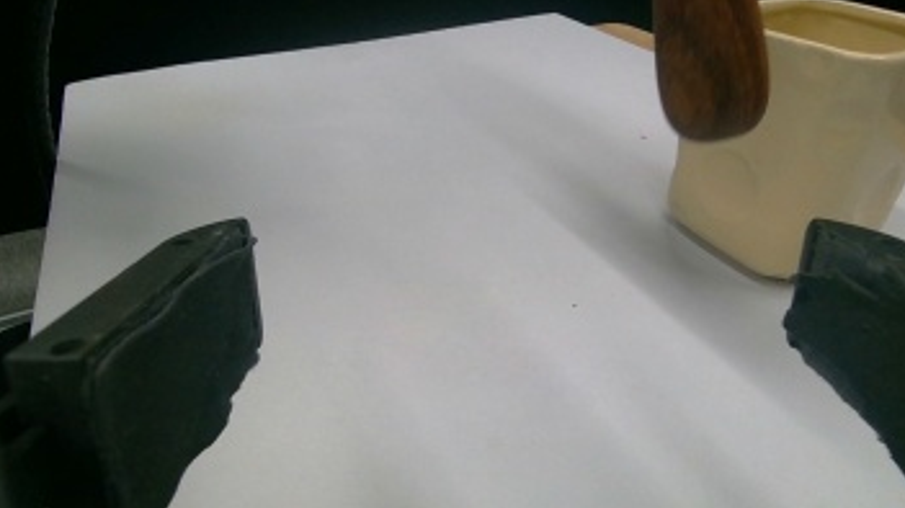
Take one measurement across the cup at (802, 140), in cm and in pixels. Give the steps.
Physical size: about 13.3 cm
Opposite edges: (740, 265), (869, 7)
Apparent size = sqrt((869 - 740)^2 + (265 - 7)^2) = 288 px
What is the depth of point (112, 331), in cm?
5.9
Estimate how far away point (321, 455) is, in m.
0.18
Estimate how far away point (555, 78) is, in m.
0.48
